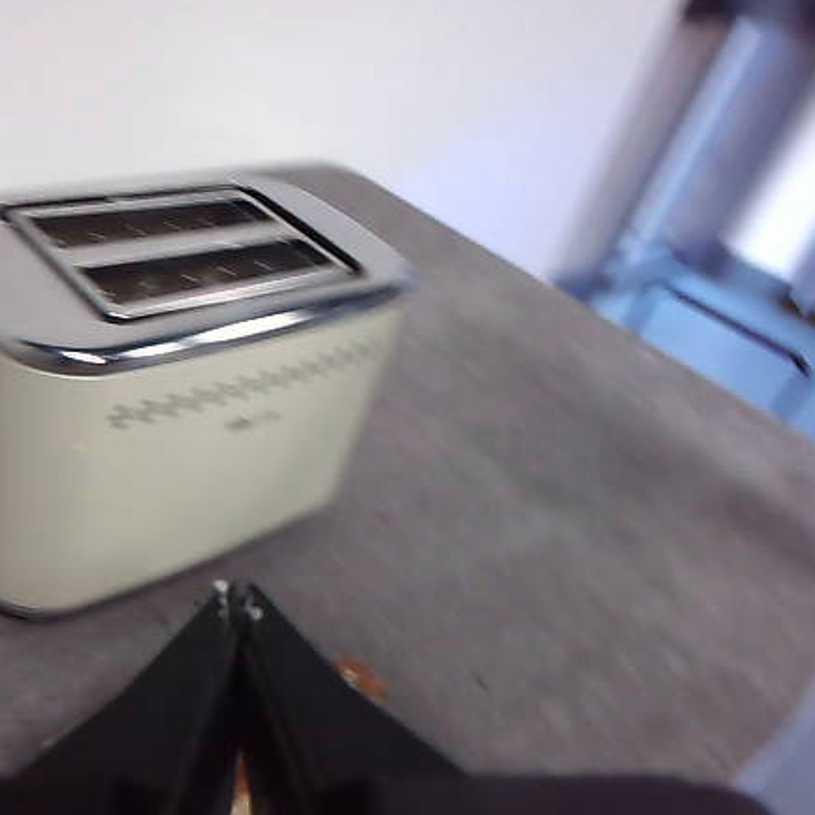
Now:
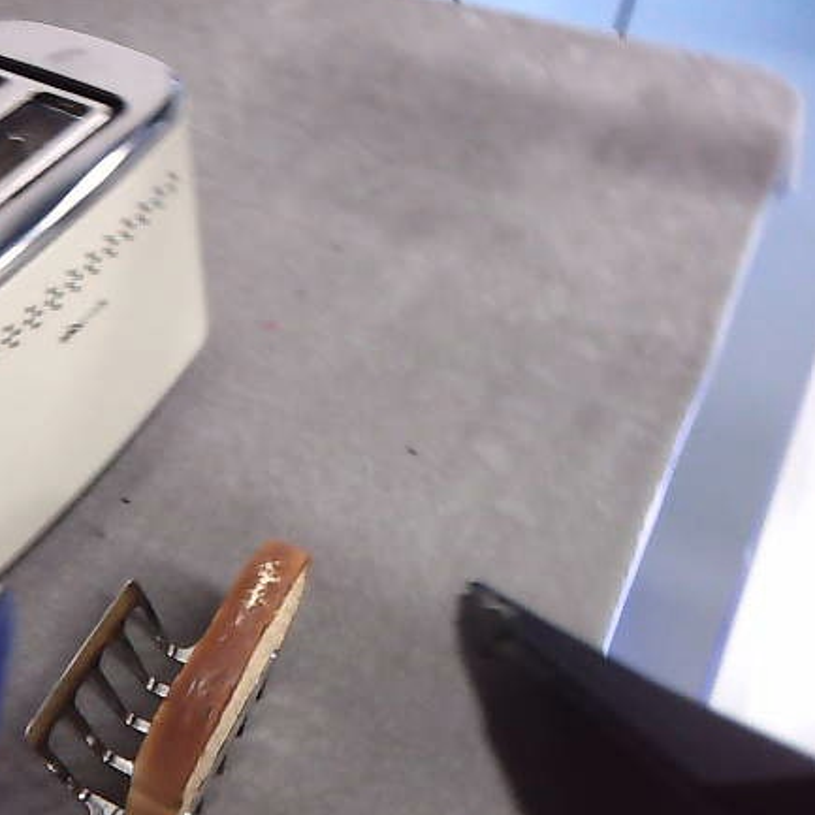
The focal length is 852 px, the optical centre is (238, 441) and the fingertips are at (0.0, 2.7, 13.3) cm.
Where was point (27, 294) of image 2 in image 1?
[224, 372]
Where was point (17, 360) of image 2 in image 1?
[190, 423]
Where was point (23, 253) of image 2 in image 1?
[241, 338]
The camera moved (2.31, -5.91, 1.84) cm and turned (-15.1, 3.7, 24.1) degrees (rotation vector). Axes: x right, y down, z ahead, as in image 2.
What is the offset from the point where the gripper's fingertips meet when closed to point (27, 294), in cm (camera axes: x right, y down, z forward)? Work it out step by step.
Same point in image 1: (224, 372)
Lens distortion: small
Corrected for the turn = (224, 372) rotated by (15.1, -3.7, -24.1) degrees = (90, 166)
Shift in y = 166 - 294 = -128 px
Pixels from centre = 166 - 441 = -275 px
Depth = (focal length * move down - pixels from centre * move ahead) / shift = (852 * (-5.91) - (-275) * 1.84) / (-128) = (-5035.32 - (-506)) / (-128) = -4529.32 / (-128) = 35.4 cm
Right of the camera = (x - centre x) * depth / focal length = (27 - 238) * 35.4 / 852 = -8.8 cm
Down from the camera = (y - centre y) * depth / focal length = (294 - 441) * 35.4 / 852 = -6.1 cm
From the fingertips = (right, down, depth) - fingertips = (-8.8, -6.1, 35.4) - (0.0, 2.7, 13.3) = (-8.8, -8.8, 22.1) cm
If I closed now, would that point be between the fingertips? no
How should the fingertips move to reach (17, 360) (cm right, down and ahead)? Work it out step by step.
Same point in image 1: (190, 423)
Lens distortion: small
Corrected for the turn = (190, 423) rotated by (15.1, -3.7, -24.1) degrees = (82, 232)
Shift in y = 232 - 360 = -128 px
Pixels from centre = 232 - 441 = -209 px
Depth = (focal length * move down - pixels from centre * move ahead) / shift = (852 * (-5.91) - (-209) * 1.84) / (-128) = (-5035.32 - (-384.56)) / (-128) = -4650.76 / (-128) = 36.3 cm
Right of the camera = (x - centre x) * depth / focal length = (17 - 238) * 36.3 / 852 = -9.4 cm
Down from the camera = (y - centre y) * depth / focal length = (360 - 441) * 36.3 / 852 = -3.5 cm
From the fingertips = (right, down, depth) - fingertips = (-9.4, -3.5, 36.3) - (0.0, 2.7, 13.3) = (-9.4, -6.2, 23.0) cm
If I closed now, would that point be between the fingertips? no
